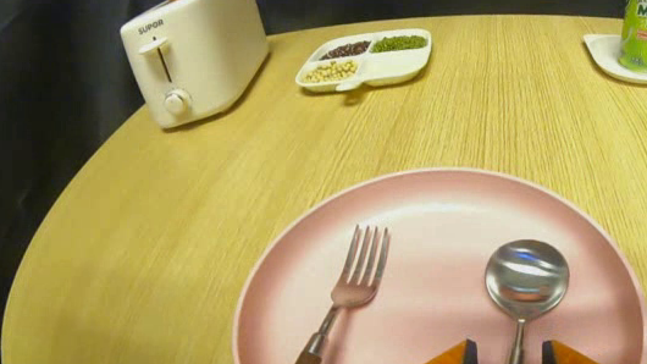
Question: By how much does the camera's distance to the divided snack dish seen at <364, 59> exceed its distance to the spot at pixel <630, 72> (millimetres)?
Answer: about 130 millimeters

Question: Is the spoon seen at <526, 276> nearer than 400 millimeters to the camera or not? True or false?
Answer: true

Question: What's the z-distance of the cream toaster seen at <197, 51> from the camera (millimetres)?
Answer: about 402 millimeters

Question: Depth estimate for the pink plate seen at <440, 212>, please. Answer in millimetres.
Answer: about 239 millimeters

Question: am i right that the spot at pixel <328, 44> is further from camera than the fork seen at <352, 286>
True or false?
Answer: true

